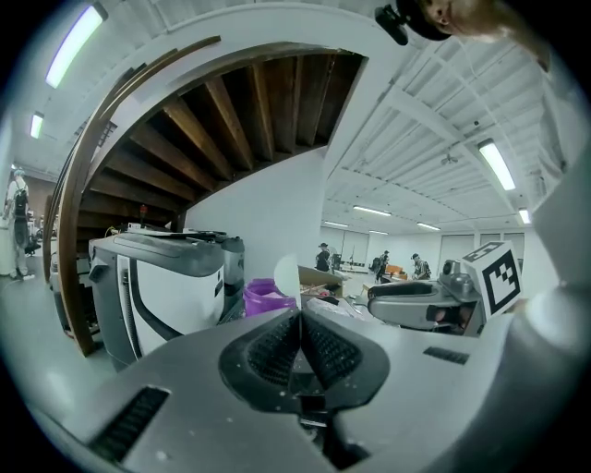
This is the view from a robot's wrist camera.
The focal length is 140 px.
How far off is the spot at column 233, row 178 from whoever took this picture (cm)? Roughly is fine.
The estimated depth of the spot at column 233, row 178 from the camera is 158 cm.

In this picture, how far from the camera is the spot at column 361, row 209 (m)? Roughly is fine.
The spot at column 361, row 209 has a depth from the camera of 3.48 m.

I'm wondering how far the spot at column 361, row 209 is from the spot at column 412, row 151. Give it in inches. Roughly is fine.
The distance of the spot at column 412, row 151 from the spot at column 361, row 209 is about 83 in.

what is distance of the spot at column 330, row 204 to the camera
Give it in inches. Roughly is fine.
The spot at column 330, row 204 sits 160 in from the camera.

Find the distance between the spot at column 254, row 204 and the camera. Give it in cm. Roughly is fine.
From the lens, the spot at column 254, row 204 is about 163 cm away.

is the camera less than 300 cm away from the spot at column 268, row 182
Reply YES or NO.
YES

